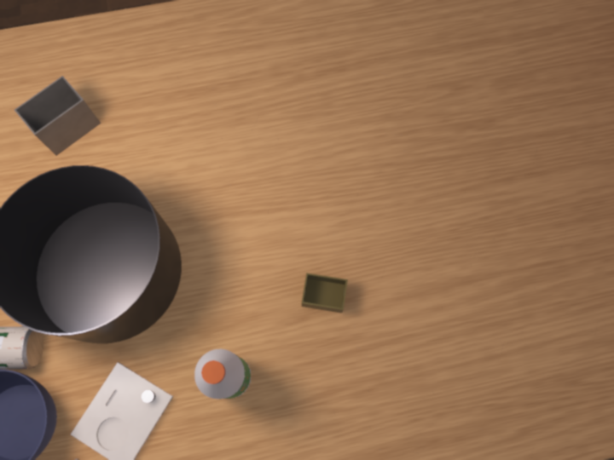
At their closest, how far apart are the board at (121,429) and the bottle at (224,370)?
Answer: 2.4 inches.
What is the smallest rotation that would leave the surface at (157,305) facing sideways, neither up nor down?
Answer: 1°.
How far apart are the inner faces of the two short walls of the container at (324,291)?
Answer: 2.5 inches.
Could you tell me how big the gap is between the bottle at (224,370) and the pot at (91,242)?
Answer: 4.6 inches.
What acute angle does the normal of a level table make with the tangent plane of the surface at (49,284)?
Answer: 90°.
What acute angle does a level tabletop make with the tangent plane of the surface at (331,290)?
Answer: 0°.
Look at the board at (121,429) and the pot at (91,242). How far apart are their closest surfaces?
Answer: 1.3 inches.
